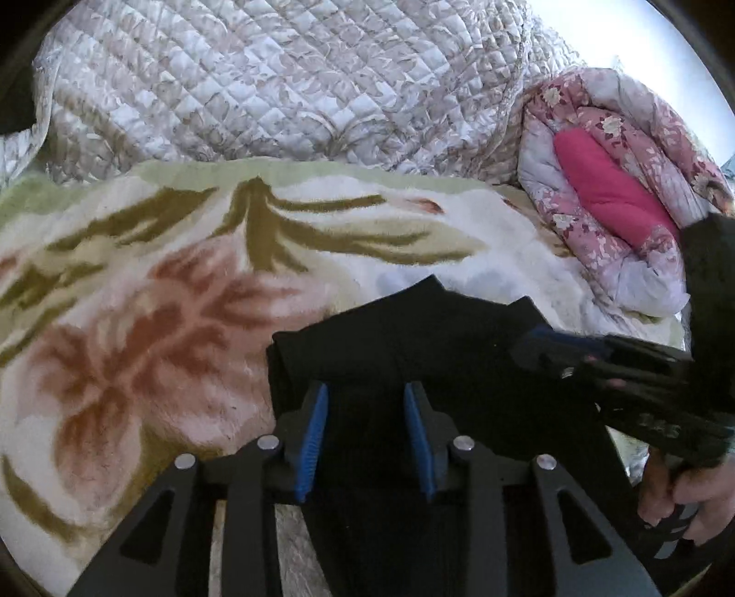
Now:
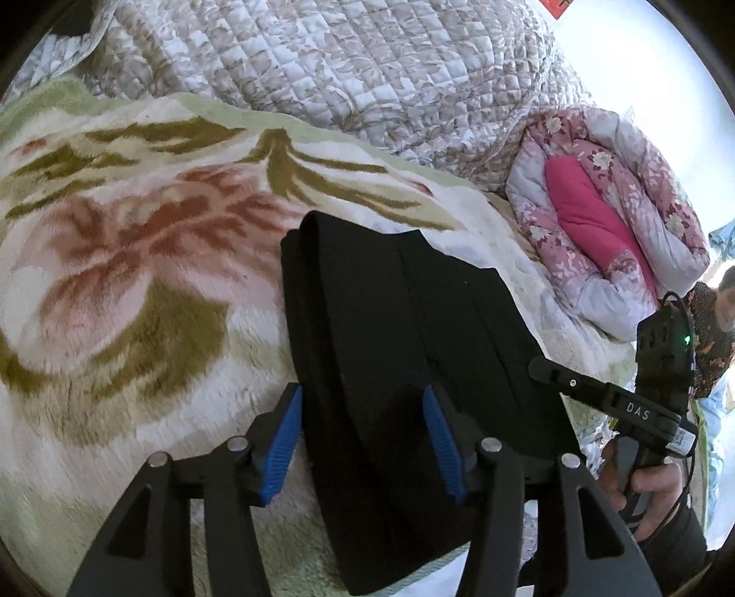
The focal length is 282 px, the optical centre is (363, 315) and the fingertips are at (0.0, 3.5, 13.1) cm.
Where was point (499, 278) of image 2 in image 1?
[532, 307]
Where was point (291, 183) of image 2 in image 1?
[276, 246]
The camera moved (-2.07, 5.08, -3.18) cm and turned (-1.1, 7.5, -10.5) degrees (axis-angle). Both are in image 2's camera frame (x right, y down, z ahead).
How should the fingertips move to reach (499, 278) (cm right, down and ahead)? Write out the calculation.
In image 1: (532, 307)
Lens distortion: too large to triangulate
Estimated depth ≈ 25.6 cm
Right of the camera ≈ 13.6 cm
Down from the camera ≈ -3.7 cm
From the fingertips = (right, down, depth) - fingertips = (13.6, -3.7, 25.6) - (0.0, 3.5, 13.1) = (13.6, -7.2, 12.5) cm
Between the fingers? no
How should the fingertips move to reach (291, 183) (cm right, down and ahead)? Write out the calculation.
In image 1: (276, 246)
Lens distortion: too large to triangulate
Estimated depth ≈ 24.5 cm
Right of the camera ≈ -7.0 cm
Down from the camera ≈ -12.7 cm
From the fingertips = (right, down, depth) - fingertips = (-7.0, -12.7, 24.5) - (0.0, 3.5, 13.1) = (-7.0, -16.2, 11.4) cm
Between the fingers? no
